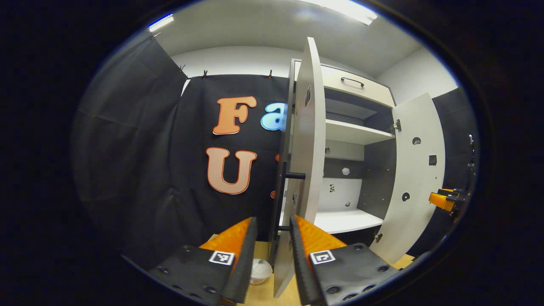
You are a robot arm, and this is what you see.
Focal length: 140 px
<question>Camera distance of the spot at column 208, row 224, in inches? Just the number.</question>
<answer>8.5</answer>
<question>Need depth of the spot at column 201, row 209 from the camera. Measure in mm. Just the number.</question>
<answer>216</answer>
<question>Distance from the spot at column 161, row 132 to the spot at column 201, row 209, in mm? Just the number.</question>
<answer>182</answer>
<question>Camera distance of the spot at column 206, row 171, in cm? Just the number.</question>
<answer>21.8</answer>
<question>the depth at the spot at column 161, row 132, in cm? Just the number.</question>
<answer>19.0</answer>
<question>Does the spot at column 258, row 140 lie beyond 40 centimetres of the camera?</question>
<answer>no</answer>
